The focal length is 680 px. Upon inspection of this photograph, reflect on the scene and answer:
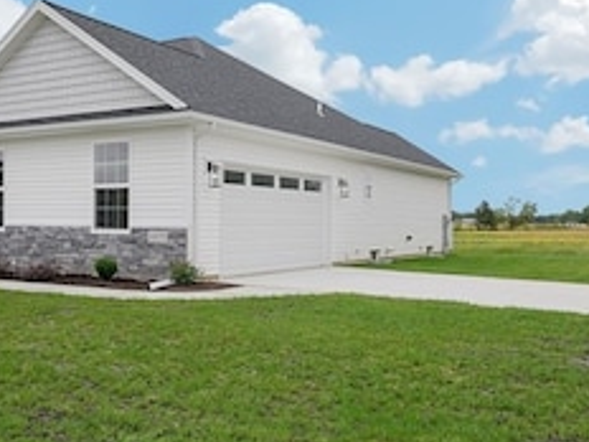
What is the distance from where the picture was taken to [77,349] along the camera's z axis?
6.83 meters

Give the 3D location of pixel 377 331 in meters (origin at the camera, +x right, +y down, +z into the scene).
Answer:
(0.87, 1.27, 8.14)

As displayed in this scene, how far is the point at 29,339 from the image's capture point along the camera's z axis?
7.28 meters

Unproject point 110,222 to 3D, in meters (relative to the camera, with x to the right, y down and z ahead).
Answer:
(-4.00, 0.02, 14.15)

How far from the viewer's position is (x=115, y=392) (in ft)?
17.9

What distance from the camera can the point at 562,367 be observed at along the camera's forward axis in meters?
6.70

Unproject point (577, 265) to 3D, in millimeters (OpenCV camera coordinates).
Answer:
(7674, 1229, 20638)

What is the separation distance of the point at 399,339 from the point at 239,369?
219 cm

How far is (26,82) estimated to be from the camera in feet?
49.2

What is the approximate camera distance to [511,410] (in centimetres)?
538

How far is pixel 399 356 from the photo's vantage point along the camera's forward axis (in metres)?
6.85

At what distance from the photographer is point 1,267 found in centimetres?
1497

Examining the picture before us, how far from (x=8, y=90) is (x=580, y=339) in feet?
42.2

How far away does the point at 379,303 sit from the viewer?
34.6ft
